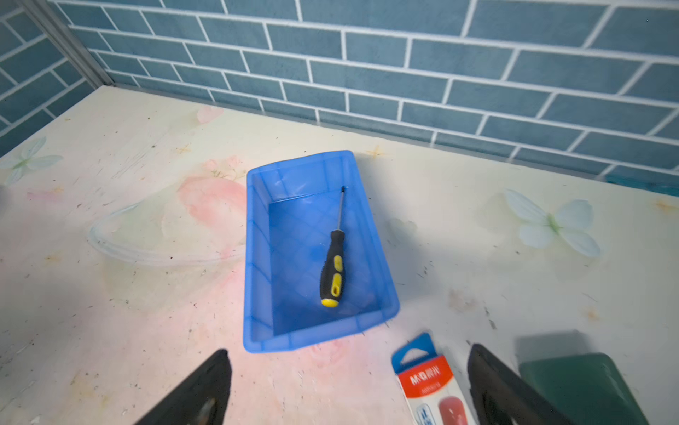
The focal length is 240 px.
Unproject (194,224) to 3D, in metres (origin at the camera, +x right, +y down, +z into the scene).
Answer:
(-0.208, 0.008, 0.336)

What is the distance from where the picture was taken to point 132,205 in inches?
14.18

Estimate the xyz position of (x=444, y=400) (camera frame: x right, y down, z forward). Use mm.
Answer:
(89, 147, 207)

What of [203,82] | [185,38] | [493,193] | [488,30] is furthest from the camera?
[203,82]

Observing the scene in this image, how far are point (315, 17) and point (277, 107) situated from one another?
0.180m

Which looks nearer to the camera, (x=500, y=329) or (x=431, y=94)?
(x=500, y=329)

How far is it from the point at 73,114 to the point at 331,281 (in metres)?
0.658

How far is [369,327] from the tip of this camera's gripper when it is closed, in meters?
0.114

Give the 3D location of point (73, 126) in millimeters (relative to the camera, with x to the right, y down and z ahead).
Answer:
(-536, -172, 476)

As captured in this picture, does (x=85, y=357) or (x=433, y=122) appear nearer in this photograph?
(x=85, y=357)

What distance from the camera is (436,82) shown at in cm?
33.6

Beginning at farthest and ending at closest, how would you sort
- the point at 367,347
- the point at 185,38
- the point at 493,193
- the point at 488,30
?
the point at 185,38, the point at 493,193, the point at 488,30, the point at 367,347

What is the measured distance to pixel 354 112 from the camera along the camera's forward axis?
42.0 centimetres

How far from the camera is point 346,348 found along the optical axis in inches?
9.67

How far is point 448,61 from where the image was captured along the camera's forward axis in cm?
31.1

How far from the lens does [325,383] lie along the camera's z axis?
0.231m

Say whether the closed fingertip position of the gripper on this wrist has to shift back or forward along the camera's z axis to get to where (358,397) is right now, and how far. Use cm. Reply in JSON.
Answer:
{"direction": "forward", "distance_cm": 12.9}

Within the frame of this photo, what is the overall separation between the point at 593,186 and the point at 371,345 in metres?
0.373

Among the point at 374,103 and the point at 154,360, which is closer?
the point at 154,360

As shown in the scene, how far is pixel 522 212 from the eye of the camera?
0.318 meters

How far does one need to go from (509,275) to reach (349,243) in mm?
189

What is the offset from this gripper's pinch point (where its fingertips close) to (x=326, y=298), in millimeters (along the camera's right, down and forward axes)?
(-16, 26, 152)

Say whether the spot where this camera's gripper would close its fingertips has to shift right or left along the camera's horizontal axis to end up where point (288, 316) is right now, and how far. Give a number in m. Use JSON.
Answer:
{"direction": "left", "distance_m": 0.060}

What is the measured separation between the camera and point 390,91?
37.0 cm

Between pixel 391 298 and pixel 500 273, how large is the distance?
15.9 centimetres

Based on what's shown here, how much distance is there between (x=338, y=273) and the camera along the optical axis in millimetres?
262

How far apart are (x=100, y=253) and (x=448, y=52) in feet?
1.709
